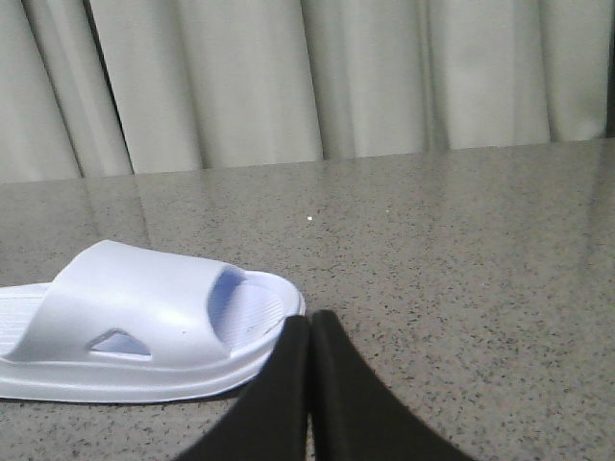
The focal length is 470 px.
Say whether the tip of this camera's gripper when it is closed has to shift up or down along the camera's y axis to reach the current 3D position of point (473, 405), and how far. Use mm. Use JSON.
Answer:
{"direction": "down", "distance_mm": 52}

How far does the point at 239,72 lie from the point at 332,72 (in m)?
0.122

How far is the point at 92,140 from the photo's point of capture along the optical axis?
0.647 metres

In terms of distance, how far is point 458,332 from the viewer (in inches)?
10.35

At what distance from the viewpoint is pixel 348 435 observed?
2.63 inches

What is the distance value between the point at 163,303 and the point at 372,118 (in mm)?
437

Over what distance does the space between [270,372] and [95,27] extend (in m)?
0.634

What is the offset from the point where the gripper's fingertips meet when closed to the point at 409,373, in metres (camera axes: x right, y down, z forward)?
(0.049, 0.045, 0.120)

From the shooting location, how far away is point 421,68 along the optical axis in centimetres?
59.7

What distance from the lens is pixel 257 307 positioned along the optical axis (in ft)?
0.911

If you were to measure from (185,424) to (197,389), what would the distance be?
0.053 feet

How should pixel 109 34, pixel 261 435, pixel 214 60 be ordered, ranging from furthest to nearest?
pixel 214 60 → pixel 109 34 → pixel 261 435

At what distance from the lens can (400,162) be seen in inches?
22.86

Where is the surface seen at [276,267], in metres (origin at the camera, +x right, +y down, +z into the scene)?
(-0.027, 0.036, 0.357)

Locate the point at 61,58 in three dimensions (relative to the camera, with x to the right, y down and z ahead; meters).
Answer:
(-0.320, -0.209, 0.609)

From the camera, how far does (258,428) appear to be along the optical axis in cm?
6.9

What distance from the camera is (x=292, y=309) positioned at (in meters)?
0.255

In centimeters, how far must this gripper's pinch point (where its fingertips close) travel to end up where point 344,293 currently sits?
19.7

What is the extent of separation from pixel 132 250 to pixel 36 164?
46.9 centimetres

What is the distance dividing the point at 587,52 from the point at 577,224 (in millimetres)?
324

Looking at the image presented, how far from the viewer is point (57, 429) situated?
0.227 meters

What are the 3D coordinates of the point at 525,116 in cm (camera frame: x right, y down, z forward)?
(26.8, -13.0, 59.4)

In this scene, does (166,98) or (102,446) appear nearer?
(102,446)

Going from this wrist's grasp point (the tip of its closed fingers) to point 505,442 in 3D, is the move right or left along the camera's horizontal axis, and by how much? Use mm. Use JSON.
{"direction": "right", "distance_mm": 79}

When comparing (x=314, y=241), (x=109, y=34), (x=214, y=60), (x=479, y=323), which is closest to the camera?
(x=479, y=323)

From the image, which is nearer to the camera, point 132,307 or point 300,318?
point 300,318

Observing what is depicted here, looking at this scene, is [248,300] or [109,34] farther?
[109,34]
